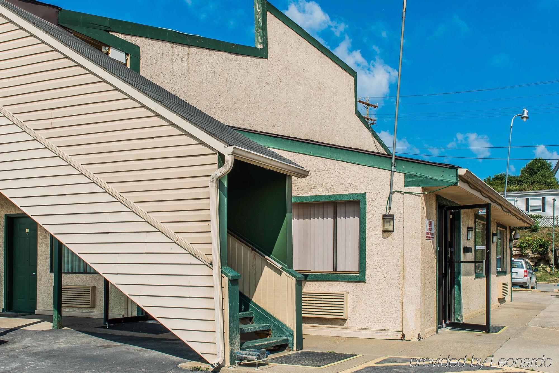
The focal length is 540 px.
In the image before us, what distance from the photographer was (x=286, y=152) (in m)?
10.4

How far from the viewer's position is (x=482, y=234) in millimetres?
14305

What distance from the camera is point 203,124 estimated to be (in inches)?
287

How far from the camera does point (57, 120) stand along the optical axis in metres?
7.88

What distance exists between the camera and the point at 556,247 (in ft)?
122

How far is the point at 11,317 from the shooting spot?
37.6 feet

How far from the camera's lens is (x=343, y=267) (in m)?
9.87

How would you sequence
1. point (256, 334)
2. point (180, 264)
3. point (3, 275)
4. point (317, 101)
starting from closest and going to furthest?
1. point (180, 264)
2. point (256, 334)
3. point (3, 275)
4. point (317, 101)

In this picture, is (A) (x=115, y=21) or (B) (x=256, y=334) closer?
(B) (x=256, y=334)

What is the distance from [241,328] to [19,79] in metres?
5.09

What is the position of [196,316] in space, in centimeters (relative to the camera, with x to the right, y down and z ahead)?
(-107, 169, 693)

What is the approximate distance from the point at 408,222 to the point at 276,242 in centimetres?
236

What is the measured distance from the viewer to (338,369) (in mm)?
6570

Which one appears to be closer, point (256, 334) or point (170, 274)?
point (170, 274)

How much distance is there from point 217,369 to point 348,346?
2.67 metres

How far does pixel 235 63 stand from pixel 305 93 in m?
2.63

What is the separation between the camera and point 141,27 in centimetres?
1080

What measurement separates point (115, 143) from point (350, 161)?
4195 mm

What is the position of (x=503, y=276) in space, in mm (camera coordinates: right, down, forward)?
(7108, 2857, 17000)

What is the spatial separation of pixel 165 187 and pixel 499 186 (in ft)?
209

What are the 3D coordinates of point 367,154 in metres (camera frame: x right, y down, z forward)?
(1.55, -0.57, 9.46)

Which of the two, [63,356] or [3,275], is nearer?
[63,356]

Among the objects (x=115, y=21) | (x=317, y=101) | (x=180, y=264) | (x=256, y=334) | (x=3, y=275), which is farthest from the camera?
(x=317, y=101)
